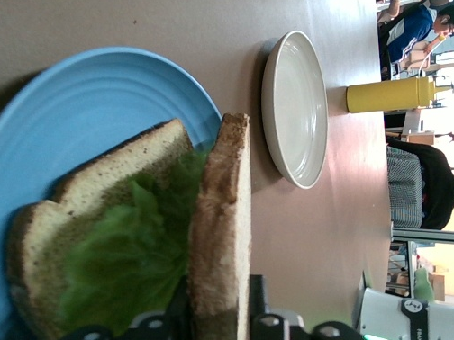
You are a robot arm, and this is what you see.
Image vertical correction to aim the gripper at the blue plate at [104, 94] ... Up
hand lateral shift for the blue plate ... Left: 0.072 m
the blue plate depth estimate ... 0.202 m
gripper move toward the bread slice at [48, 227] ... Left: 0.082 m; up: 0.033 m; forward: 0.000 m
